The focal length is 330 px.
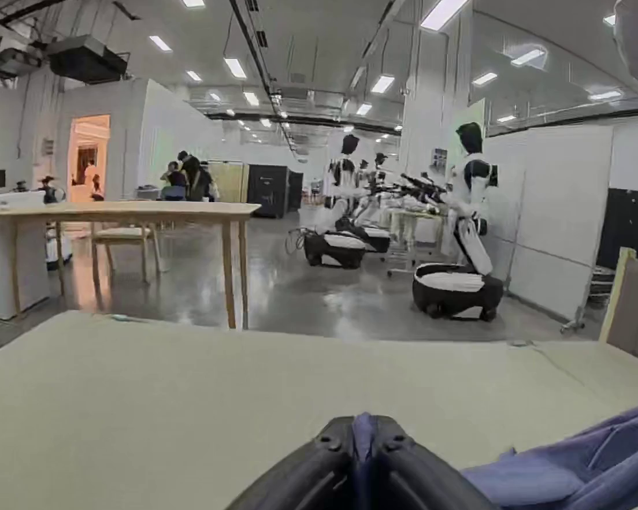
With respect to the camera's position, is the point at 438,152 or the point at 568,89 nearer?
the point at 438,152

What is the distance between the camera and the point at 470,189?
2200mm

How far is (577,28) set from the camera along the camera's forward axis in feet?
13.487

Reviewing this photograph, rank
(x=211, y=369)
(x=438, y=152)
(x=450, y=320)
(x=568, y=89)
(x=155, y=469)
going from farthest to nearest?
(x=568, y=89) → (x=438, y=152) → (x=450, y=320) → (x=211, y=369) → (x=155, y=469)

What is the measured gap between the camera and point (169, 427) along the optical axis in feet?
1.638

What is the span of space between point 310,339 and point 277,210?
7.178 meters

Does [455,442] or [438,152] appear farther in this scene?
[438,152]

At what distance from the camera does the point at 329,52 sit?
785.5 centimetres

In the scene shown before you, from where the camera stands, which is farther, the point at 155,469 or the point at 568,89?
the point at 568,89

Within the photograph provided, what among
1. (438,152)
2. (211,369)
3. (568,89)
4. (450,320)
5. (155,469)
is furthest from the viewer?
(568,89)

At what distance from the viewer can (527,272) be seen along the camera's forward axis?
2.786m

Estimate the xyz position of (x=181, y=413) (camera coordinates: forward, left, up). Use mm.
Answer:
(545, 269, -292)

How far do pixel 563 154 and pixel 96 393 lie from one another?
342.4cm

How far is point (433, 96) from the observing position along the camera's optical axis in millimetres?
5350

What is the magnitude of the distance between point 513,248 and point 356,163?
1.969 meters

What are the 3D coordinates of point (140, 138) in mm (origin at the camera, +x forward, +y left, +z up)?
(5845, 3637, 2357)

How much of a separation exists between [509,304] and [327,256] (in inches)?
80.28

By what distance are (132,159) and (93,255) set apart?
4.277 meters

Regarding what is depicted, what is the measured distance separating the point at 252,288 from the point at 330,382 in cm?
233.0

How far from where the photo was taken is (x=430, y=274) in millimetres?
2450

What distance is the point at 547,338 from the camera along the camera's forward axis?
6.599 feet

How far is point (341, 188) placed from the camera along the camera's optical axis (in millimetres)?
3632

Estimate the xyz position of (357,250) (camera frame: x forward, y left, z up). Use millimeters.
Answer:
(3743, -438, 48)
